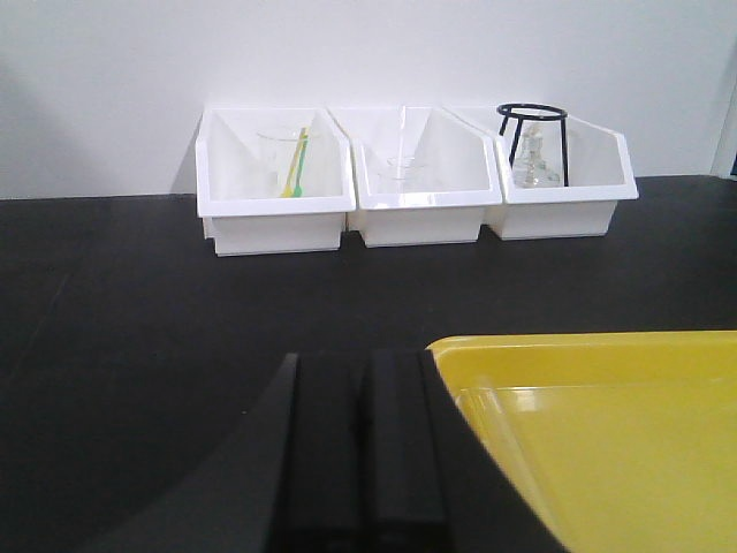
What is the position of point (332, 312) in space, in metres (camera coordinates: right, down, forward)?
(-0.021, 0.054, 0.503)

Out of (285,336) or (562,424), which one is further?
(285,336)

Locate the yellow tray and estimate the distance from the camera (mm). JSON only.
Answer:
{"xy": [599, 439], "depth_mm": 370}

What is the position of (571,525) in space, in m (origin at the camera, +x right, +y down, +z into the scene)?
(0.117, 0.149, 0.311)

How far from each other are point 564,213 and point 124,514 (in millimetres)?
529

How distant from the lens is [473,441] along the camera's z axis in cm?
8.4

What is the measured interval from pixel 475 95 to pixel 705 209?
1.135 ft

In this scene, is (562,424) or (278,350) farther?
(278,350)

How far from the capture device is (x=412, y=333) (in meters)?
0.476

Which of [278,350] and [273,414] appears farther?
[278,350]

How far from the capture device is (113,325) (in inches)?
18.70

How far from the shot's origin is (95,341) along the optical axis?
453 millimetres

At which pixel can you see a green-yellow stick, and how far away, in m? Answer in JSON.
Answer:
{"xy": [296, 173], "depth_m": 0.673}

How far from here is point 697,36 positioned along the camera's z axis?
2.713ft

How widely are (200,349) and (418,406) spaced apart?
381mm

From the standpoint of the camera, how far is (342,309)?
19.99 inches

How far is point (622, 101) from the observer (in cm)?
84.9

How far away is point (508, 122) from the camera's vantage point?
27.33 inches
